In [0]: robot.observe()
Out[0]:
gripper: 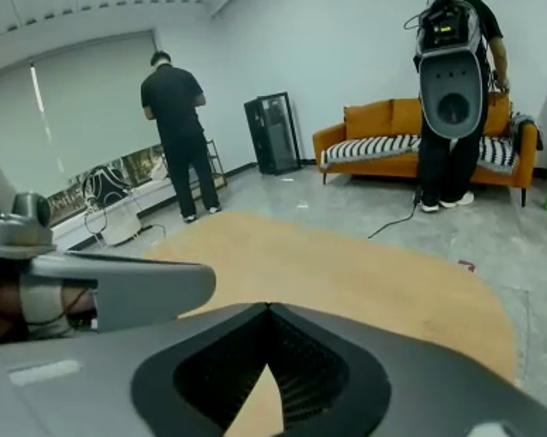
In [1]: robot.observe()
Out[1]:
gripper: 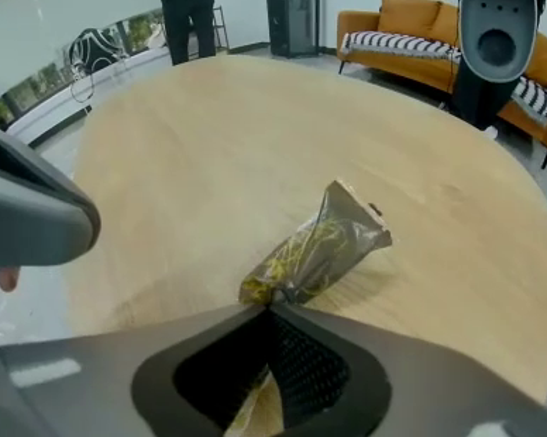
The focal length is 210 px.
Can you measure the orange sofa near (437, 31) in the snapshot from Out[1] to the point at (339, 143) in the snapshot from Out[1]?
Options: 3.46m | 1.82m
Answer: 1.82m
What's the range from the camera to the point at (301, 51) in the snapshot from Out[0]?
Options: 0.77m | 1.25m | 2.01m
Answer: 2.01m
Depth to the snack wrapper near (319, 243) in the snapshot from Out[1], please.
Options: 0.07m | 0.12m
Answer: 0.12m
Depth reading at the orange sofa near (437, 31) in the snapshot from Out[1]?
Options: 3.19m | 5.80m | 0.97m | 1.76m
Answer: 0.97m
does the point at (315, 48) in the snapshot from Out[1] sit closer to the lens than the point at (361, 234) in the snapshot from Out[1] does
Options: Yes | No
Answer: No
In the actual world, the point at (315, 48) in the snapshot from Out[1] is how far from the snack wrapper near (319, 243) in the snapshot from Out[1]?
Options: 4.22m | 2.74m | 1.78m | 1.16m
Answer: 2.74m
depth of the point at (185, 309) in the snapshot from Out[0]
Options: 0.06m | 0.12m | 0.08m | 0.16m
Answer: 0.12m
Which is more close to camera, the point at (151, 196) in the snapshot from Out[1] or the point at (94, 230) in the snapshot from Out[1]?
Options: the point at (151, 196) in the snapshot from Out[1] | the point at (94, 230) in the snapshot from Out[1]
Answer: the point at (94, 230) in the snapshot from Out[1]
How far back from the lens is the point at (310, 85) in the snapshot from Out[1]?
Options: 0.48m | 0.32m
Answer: 0.32m
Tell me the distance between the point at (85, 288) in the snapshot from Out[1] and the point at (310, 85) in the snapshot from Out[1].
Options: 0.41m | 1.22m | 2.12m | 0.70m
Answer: 0.41m
